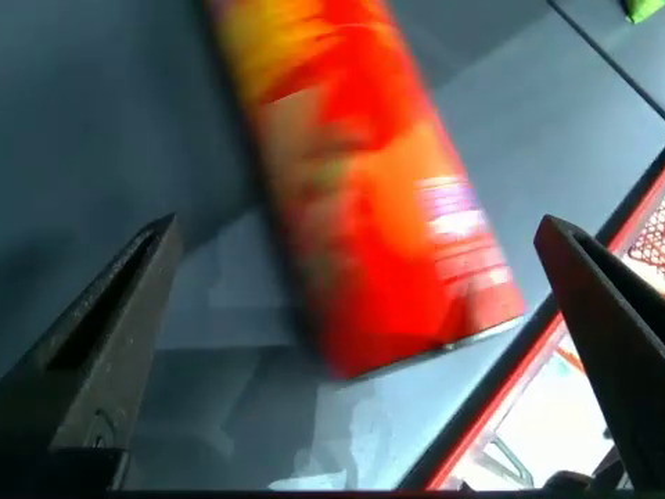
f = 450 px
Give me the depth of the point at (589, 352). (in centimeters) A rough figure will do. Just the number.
10
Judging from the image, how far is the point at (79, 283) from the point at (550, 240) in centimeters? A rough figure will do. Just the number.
15
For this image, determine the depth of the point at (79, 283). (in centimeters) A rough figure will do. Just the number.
16
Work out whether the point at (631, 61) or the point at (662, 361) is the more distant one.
point at (631, 61)
